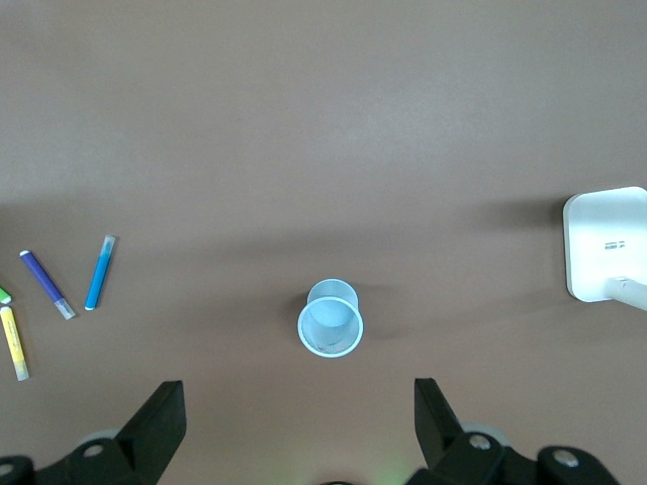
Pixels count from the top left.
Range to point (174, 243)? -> About 0.632 m
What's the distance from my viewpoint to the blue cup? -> About 0.627 m
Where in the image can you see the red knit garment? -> No red knit garment in view
